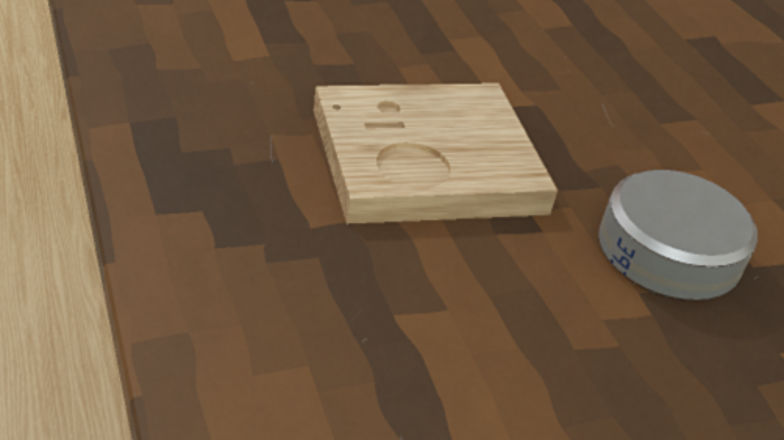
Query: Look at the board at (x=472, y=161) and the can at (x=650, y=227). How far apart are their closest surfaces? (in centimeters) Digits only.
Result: 3.1
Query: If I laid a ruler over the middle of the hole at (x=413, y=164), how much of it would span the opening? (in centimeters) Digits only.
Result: 4.6
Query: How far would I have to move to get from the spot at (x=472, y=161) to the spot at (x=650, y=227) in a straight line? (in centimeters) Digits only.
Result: 11.6
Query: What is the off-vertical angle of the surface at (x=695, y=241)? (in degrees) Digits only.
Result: 90
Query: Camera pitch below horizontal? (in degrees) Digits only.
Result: 40
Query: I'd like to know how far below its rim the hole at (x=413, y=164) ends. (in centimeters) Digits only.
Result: 0.4
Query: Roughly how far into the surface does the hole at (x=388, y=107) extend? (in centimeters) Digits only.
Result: 0.5
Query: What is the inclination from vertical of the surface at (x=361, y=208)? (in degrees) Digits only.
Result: 0
